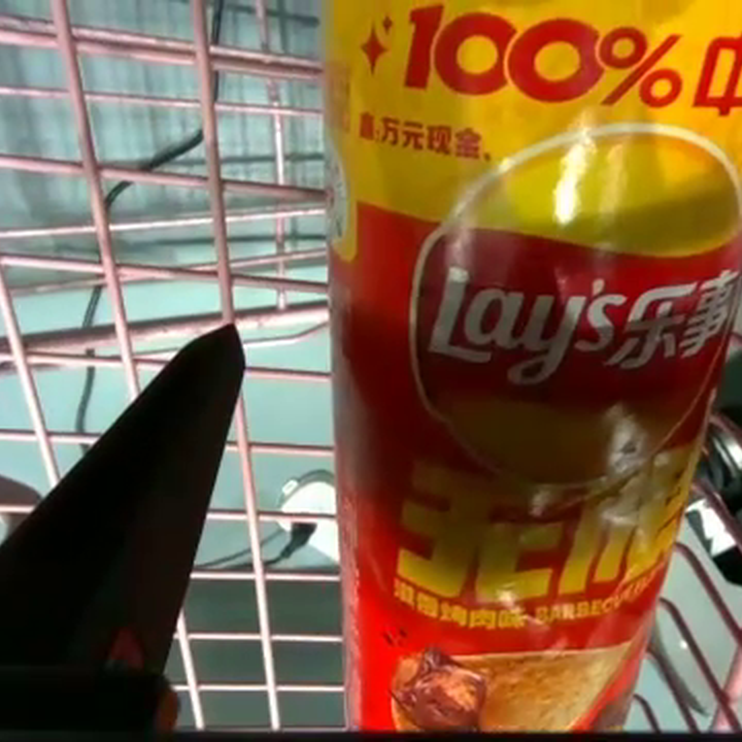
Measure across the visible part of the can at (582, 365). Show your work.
Real size ~ 5.9 cm
Edge pixels: (334, 365), (720, 365)
Size in pixels = 720 - 334 = 386 px
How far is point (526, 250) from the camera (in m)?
0.082
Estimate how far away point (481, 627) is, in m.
0.112
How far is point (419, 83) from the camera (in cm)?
7.7
